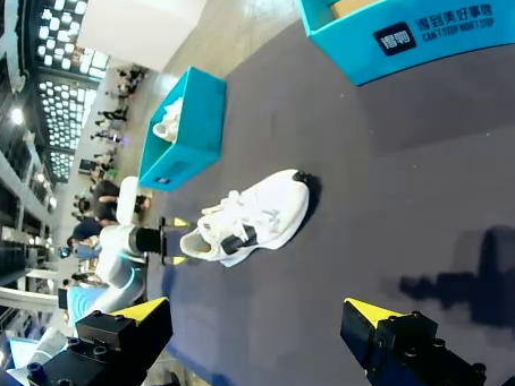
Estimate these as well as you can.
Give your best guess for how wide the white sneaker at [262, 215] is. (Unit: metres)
Approximately 0.111 m.
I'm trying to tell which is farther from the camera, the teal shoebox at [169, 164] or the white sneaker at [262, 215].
The teal shoebox.
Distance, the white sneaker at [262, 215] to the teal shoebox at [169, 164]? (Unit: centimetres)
Approximately 42.3 cm.
